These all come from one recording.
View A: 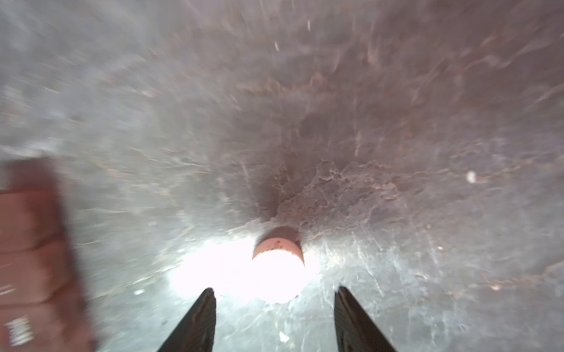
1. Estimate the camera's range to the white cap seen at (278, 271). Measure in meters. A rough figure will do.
0.12
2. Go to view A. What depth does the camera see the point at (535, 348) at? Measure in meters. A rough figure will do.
0.14
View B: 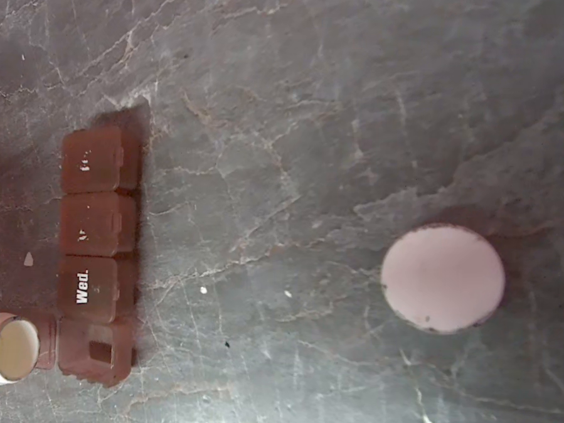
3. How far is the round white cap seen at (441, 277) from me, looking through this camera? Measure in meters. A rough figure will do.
0.15
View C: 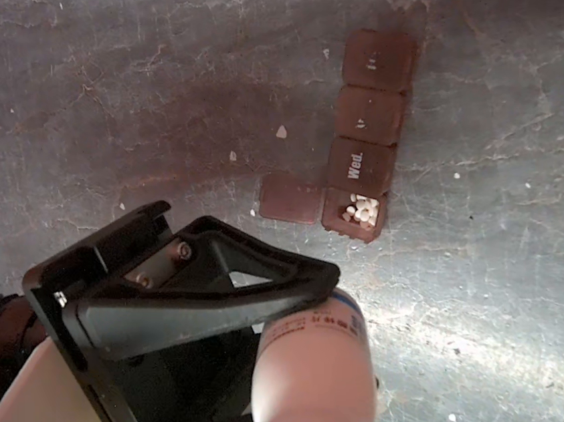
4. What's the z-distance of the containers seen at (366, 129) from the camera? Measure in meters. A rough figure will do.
0.27
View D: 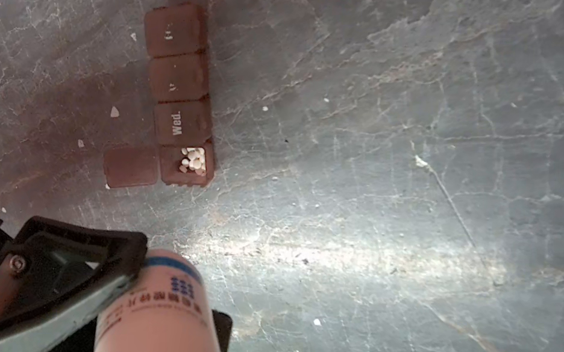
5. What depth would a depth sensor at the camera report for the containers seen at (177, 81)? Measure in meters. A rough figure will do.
0.27
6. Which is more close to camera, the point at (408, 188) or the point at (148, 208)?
point at (408, 188)
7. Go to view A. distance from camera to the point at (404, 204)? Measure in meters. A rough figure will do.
0.13
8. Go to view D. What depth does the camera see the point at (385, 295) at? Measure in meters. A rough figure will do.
0.29
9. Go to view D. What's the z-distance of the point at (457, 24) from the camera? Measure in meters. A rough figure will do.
0.25
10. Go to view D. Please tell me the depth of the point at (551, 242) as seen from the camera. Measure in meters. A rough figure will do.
0.26
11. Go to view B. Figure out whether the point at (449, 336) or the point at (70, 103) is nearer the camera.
point at (449, 336)
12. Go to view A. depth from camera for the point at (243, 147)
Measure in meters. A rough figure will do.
0.12
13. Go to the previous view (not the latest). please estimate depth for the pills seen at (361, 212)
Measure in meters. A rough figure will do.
0.28
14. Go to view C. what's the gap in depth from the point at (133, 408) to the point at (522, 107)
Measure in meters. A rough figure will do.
0.08
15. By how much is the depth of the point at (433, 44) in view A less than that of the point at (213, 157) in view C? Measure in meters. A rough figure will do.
0.25
